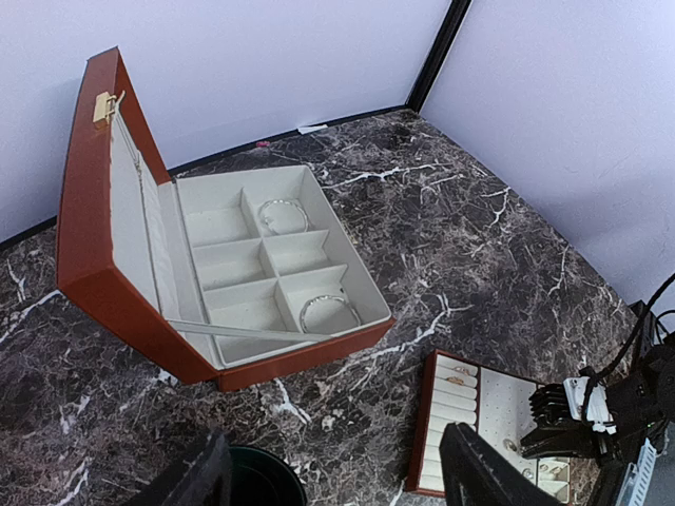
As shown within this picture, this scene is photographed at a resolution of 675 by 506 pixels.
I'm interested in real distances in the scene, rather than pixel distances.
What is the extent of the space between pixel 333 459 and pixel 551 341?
0.365 metres

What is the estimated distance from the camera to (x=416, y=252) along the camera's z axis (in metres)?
0.492

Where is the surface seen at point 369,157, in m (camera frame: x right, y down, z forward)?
(0.071, -0.167, 0.607)

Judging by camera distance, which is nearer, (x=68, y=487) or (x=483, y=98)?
(x=68, y=487)

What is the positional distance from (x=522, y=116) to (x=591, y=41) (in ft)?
0.766

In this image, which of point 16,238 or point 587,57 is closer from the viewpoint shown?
point 16,238

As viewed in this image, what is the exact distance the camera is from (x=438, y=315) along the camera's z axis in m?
0.432

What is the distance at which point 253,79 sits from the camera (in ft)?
1.580

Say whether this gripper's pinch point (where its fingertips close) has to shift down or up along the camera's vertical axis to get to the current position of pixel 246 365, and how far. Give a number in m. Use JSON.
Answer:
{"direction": "down", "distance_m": 0.035}

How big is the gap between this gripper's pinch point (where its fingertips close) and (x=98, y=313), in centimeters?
12.0

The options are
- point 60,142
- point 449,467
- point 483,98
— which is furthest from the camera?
point 483,98

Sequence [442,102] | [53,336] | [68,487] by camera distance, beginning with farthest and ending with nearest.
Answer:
[442,102], [53,336], [68,487]

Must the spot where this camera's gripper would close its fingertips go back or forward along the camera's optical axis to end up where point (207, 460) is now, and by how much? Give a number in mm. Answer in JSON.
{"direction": "back", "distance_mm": 20}

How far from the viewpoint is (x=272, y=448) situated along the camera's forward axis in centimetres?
29.1

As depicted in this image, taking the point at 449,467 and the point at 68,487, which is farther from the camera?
the point at 68,487

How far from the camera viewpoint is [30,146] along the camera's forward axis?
29.9 cm

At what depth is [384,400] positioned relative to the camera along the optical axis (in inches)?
13.69

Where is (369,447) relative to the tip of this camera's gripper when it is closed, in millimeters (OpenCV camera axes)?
(37, 131, 221)

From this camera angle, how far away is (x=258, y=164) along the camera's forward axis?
52.0 centimetres

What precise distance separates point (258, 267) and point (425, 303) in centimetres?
20.8

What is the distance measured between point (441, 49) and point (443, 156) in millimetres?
279

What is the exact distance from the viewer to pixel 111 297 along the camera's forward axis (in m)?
0.137

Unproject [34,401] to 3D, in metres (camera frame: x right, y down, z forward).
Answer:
(-0.279, 0.139, 0.244)

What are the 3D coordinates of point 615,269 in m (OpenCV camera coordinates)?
(0.641, 0.033, 0.633)

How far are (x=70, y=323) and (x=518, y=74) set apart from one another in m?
0.876

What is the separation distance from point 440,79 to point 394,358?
69.8cm

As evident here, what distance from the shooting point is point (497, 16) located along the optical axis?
1.974 feet
